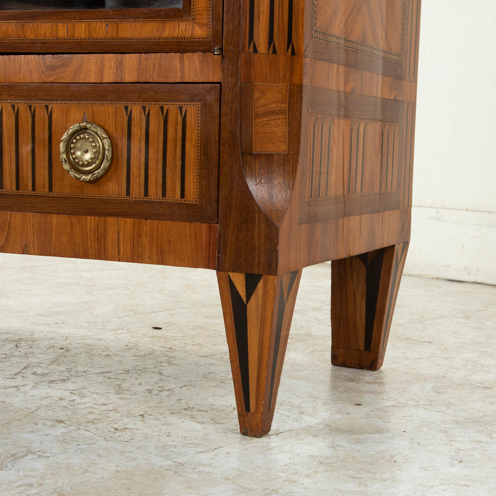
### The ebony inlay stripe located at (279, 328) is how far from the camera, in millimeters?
That's 1071 millimeters.

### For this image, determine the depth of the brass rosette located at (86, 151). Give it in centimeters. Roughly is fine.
Maybe 109 centimeters.

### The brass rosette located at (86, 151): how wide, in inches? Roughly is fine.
Best guess: 2 inches.

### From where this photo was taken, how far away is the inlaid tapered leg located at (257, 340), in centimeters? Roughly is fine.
It's about 106 centimeters away.

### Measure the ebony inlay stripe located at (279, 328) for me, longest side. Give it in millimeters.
Estimated 129 millimeters.

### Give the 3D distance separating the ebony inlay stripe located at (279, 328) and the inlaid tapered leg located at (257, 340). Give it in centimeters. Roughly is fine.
Around 3 centimeters, point to point.

